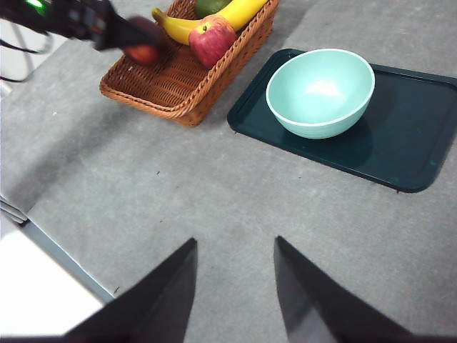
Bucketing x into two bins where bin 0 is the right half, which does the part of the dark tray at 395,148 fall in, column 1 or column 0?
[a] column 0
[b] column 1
[a] column 0

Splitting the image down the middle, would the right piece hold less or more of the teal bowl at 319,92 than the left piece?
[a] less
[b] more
[b] more

